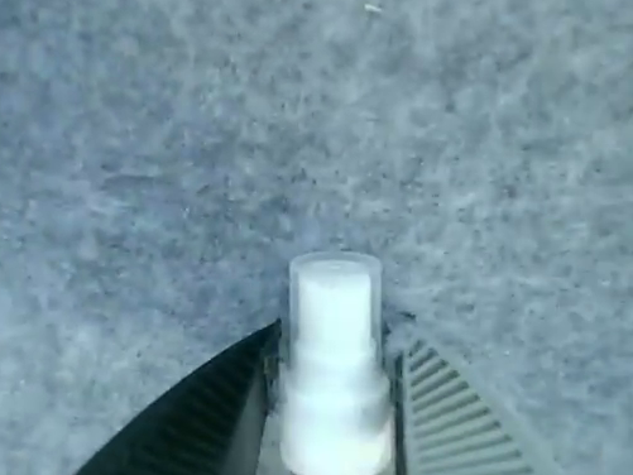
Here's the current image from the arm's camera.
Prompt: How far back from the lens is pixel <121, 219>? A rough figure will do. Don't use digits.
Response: one hundred seventeen millimetres

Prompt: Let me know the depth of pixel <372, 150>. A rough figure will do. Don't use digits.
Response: one hundred ten millimetres

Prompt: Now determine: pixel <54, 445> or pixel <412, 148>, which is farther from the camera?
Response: pixel <54, 445>

